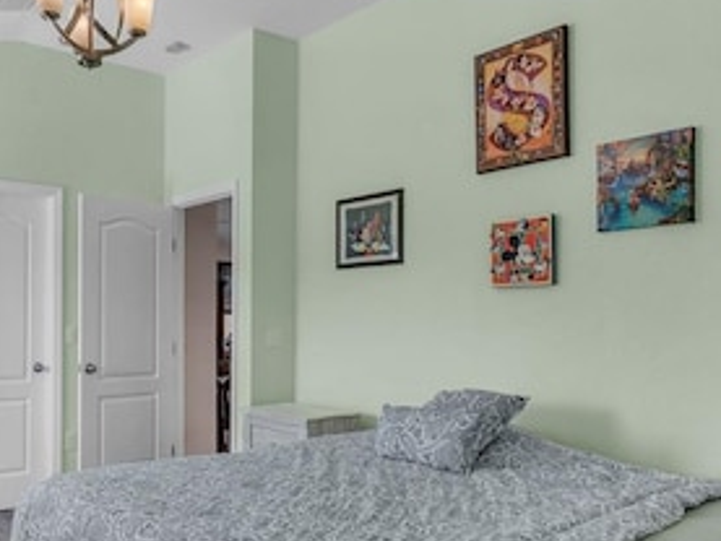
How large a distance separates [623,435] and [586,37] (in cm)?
163

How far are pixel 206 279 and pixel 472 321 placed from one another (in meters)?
2.58

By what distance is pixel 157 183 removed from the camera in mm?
4935

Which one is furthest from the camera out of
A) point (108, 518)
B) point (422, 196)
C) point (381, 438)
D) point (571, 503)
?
point (422, 196)

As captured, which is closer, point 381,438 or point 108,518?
point 108,518

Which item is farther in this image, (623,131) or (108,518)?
(623,131)

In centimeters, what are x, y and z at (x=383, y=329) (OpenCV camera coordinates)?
(10, 31, 397)

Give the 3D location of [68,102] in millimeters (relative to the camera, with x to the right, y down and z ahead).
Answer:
(-1860, -1070, 4511)

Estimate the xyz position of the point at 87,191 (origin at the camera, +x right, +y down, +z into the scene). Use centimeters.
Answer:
(-177, -51, 457)

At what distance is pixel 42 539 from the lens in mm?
2155

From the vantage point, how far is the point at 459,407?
9.81 ft

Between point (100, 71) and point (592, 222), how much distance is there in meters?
3.20

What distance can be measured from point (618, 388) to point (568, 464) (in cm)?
47

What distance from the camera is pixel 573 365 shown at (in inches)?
129

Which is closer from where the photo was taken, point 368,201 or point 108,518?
point 108,518

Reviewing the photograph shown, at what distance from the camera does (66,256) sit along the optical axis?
14.6 feet

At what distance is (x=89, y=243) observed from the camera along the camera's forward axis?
4.49m

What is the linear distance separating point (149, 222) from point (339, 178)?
140cm

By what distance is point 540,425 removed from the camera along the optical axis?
3.34 metres

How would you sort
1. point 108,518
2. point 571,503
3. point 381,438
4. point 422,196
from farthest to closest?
point 422,196, point 381,438, point 571,503, point 108,518

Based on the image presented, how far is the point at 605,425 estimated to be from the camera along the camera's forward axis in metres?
3.17

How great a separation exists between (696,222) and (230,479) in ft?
6.36

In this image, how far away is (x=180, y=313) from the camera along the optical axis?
4.96 m
